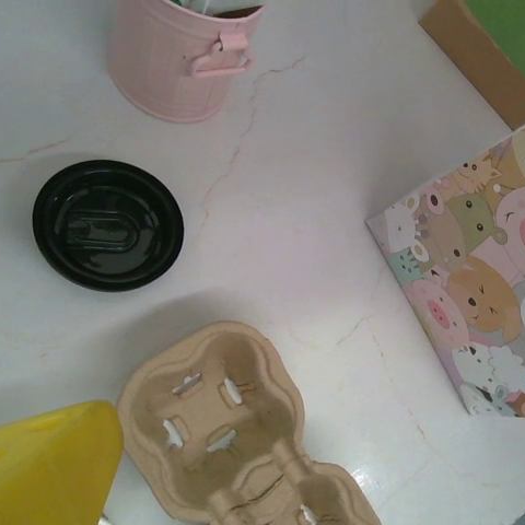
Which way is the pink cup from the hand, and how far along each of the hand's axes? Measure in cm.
left 10.2 centimeters / up 7.0 centimeters / forward 23.6 centimeters
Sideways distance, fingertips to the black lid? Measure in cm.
left 15.4 centimeters
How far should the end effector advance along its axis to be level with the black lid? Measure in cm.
about 20.5 centimeters
